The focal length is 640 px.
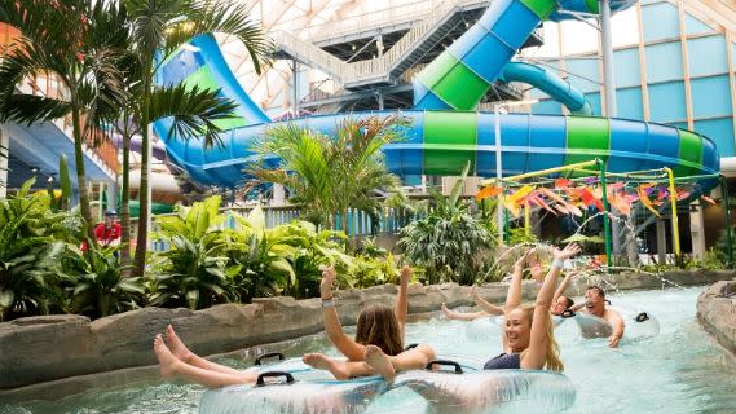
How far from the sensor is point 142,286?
5186mm

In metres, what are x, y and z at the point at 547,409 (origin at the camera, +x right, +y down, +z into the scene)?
(0.88, 0.99, 3.12)

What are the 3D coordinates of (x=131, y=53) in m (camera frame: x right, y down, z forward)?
(-2.11, -1.37, 5.73)

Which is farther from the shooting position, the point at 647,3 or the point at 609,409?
the point at 647,3

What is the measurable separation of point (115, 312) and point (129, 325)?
18.3 inches

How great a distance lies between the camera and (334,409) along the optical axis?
2.81 m

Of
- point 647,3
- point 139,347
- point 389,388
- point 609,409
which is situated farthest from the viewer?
point 647,3

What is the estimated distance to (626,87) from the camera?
25033mm

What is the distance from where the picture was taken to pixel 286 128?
10.2 meters

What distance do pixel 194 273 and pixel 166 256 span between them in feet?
1.64

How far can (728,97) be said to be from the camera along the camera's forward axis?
23628 mm

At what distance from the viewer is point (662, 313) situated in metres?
8.52

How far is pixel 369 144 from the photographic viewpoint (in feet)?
31.4

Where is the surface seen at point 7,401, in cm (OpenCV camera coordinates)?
(-214, 115, 381)

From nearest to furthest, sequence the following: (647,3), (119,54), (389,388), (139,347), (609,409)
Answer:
(389,388) → (609,409) → (139,347) → (119,54) → (647,3)

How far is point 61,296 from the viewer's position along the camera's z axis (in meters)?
4.70

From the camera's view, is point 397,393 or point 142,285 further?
point 142,285

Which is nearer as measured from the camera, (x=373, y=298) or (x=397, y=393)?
(x=397, y=393)

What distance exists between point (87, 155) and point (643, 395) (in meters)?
13.6

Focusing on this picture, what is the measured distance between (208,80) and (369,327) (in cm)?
1593

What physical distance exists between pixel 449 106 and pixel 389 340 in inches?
536

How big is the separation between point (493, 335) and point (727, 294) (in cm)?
405

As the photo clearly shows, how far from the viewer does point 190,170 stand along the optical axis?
17.1m
